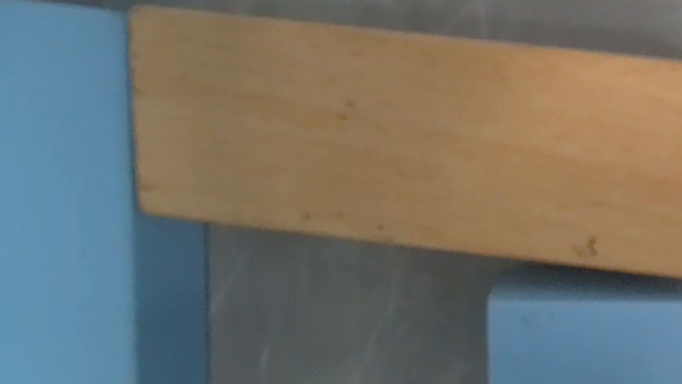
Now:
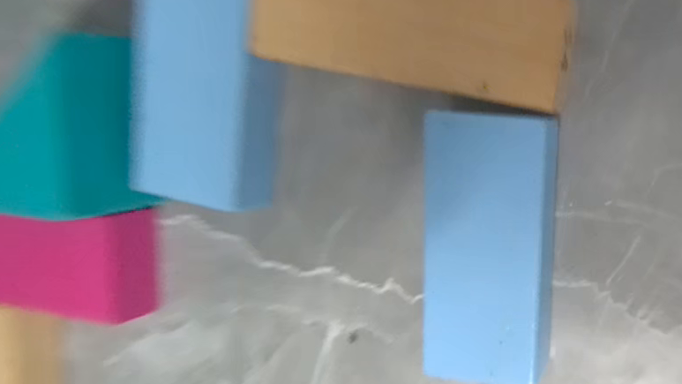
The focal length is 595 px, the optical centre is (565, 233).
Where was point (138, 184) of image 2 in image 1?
out of view
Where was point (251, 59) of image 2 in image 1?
[143, 221]
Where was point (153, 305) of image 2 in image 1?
out of view
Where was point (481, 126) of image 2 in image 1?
[587, 316]
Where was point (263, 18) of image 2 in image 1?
[159, 149]
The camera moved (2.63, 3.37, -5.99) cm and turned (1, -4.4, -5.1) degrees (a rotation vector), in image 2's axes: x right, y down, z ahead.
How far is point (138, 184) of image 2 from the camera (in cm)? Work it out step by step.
Match in image 1: out of view, so can't triangulate
Estimated depth ~ 14.9 cm
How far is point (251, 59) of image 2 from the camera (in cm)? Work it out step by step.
Match in image 1: (143, 221)
Lens distortion: small, but non-square pixels can throw off triangulation
Estimated depth ~ 14.3 cm
